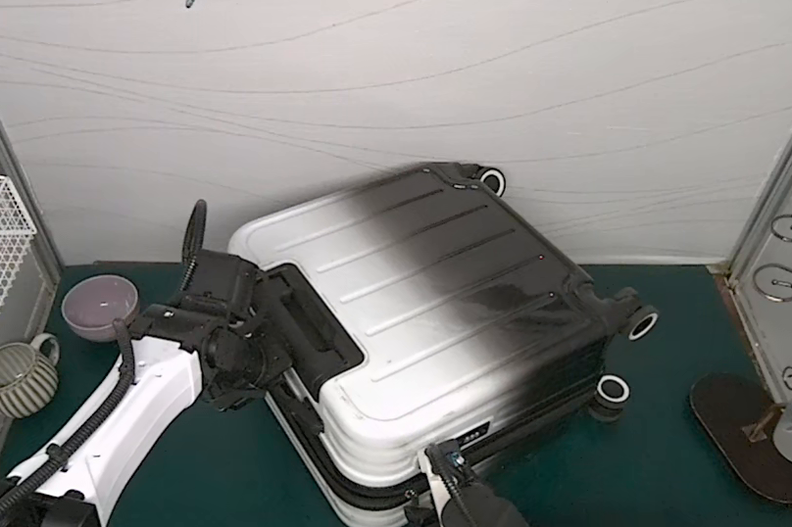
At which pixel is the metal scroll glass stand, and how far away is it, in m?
(729, 413), 1.067 m
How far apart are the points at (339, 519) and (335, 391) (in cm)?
22.3
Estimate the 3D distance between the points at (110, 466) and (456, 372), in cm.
41.8
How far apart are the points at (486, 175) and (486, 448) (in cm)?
43.8
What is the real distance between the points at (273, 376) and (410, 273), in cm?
23.0
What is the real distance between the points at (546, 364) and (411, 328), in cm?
16.3
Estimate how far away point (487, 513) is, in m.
0.66
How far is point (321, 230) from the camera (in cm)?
94.9
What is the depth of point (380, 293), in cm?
88.8
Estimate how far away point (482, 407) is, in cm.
80.6
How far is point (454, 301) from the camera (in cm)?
88.7
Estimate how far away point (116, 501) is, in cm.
53.1
